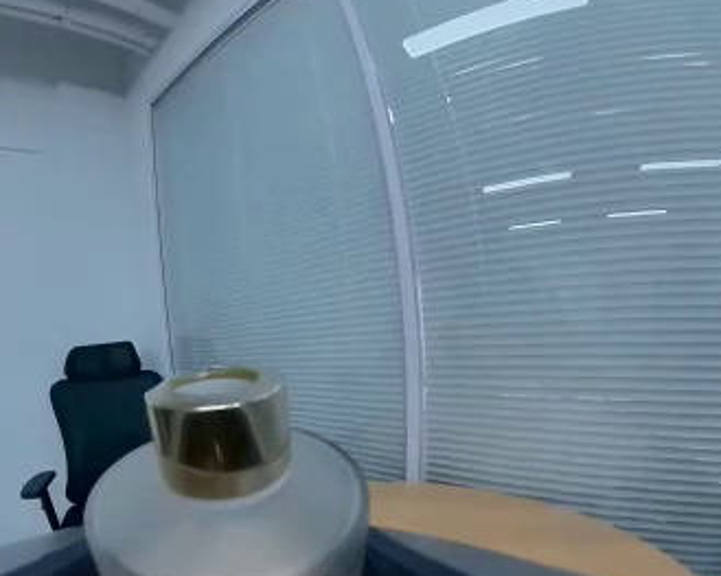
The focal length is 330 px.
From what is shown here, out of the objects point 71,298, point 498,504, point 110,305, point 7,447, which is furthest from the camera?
point 110,305

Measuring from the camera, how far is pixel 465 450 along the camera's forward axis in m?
0.773

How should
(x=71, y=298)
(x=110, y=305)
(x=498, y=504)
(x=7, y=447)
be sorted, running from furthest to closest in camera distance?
(x=110, y=305), (x=71, y=298), (x=7, y=447), (x=498, y=504)

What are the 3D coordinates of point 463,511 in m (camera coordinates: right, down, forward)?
(0.249, 0.447, 0.628)

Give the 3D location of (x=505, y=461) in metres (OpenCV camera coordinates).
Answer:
(0.360, 0.375, 0.730)

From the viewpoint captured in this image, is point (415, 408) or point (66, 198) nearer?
point (415, 408)

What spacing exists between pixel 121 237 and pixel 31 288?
20.70 inches

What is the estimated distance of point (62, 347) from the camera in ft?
3.415

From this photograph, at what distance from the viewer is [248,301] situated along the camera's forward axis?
1.087m

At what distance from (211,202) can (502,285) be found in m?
1.010

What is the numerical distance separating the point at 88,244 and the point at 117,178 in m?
0.416

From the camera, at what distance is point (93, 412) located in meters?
1.008

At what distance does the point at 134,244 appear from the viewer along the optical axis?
1.423 m

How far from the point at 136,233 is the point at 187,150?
517mm

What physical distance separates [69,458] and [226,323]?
36.81 inches

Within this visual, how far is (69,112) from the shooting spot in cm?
124.1

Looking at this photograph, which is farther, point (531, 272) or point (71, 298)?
point (71, 298)

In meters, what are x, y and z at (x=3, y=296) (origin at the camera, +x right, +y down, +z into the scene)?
(-1.442, -0.053, 0.854)

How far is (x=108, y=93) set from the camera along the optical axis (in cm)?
145.5

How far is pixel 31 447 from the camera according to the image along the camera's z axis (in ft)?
2.649

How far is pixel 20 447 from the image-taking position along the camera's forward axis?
767mm

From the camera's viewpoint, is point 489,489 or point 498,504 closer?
point 498,504

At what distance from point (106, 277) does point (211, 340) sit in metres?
0.705
